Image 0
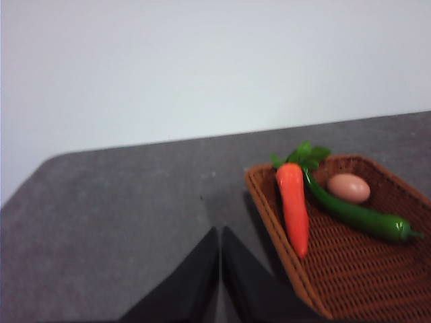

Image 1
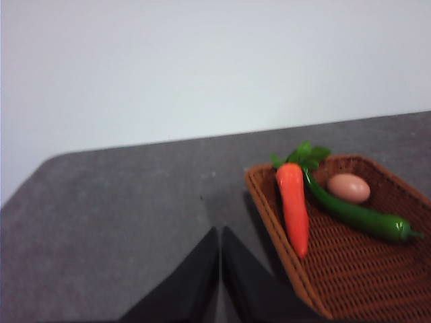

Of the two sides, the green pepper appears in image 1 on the right.
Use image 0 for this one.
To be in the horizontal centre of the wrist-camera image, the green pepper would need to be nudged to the left.
